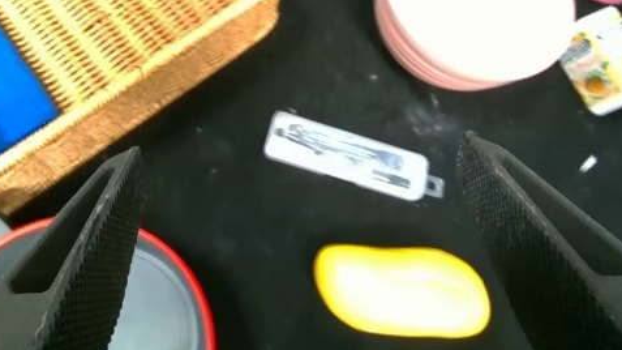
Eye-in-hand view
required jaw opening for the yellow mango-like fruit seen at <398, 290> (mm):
55
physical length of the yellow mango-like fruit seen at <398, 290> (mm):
112
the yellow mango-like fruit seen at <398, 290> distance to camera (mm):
267
